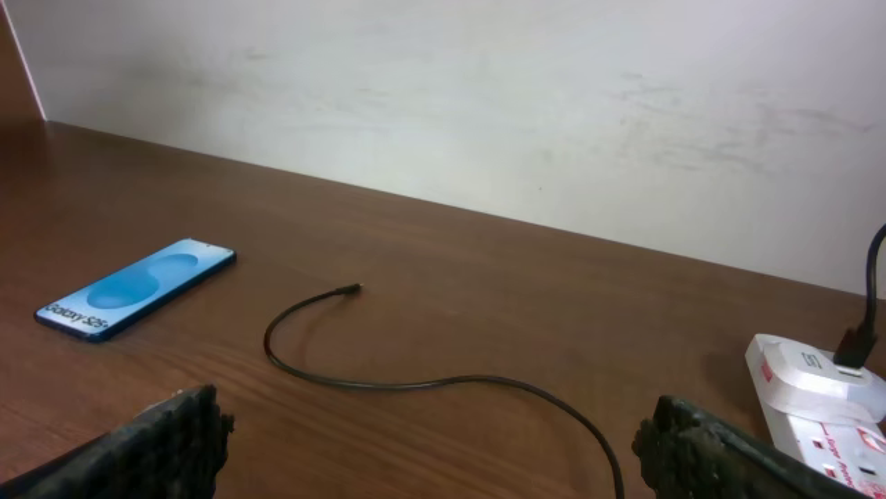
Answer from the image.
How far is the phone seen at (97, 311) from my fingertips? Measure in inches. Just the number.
16.2
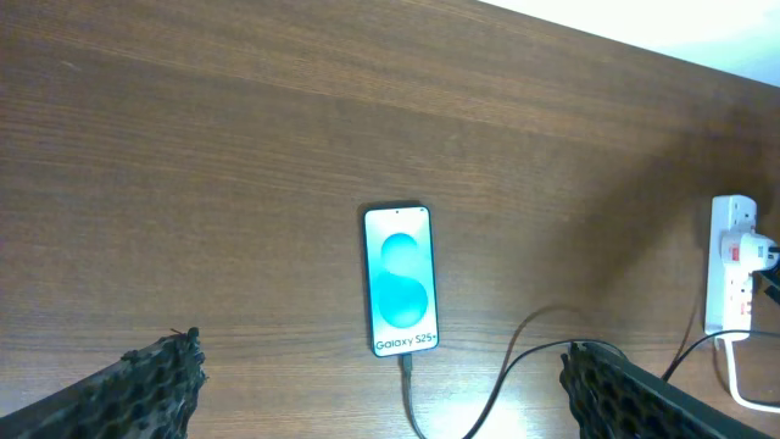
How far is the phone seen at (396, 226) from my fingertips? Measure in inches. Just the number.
13.1
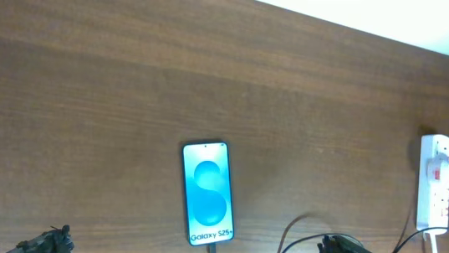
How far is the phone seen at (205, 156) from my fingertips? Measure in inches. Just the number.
13.1
